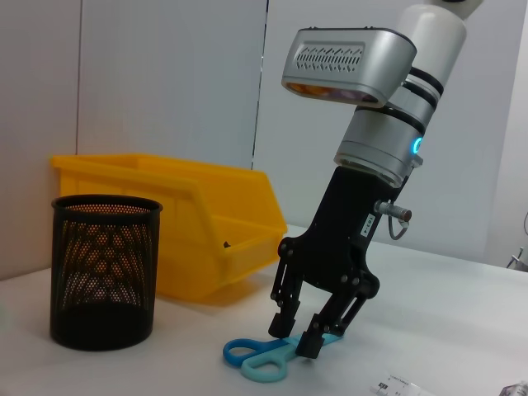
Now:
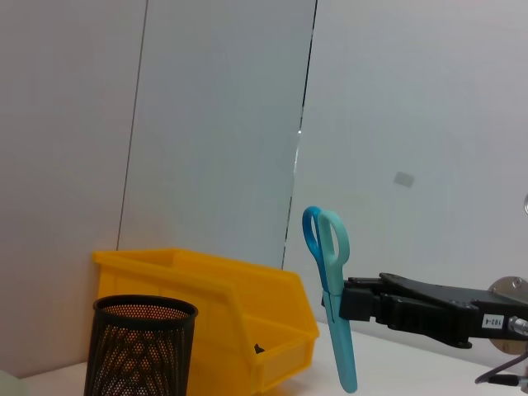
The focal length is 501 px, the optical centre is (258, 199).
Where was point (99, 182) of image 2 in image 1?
[49, 81]
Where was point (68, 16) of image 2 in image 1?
out of view
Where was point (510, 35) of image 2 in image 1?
out of view
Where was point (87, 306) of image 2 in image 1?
[49, 210]
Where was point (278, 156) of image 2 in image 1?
[243, 57]
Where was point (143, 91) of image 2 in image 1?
out of view
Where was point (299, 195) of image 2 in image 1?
[267, 99]
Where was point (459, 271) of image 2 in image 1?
[425, 169]
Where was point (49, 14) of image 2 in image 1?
out of view
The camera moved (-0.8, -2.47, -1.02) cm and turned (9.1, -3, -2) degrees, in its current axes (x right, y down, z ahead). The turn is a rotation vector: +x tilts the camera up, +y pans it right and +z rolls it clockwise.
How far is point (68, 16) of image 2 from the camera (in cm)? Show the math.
In image 1: out of view, so can't triangulate
Depth by eye ≈ 49.5 cm
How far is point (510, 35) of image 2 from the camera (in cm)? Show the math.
In image 1: out of view, so can't triangulate
Depth by eye ≈ 77.4 cm
